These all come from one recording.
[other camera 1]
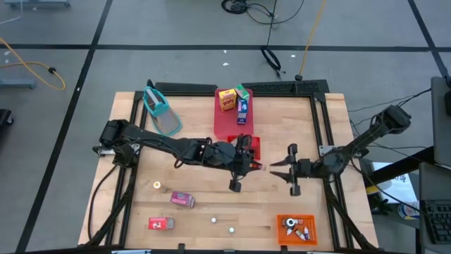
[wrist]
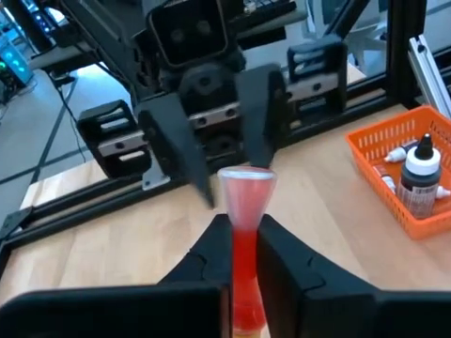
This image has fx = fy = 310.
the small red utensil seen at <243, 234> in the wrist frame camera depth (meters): 0.090
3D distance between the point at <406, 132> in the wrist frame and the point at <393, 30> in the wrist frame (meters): 0.142
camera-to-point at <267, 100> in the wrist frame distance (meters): 0.178
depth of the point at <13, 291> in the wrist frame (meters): 0.469
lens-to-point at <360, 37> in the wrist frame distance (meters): 1.637
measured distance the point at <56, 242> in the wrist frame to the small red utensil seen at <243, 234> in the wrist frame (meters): 0.535
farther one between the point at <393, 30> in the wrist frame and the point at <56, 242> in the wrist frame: point at <56, 242> in the wrist frame
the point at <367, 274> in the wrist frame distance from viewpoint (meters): 0.331
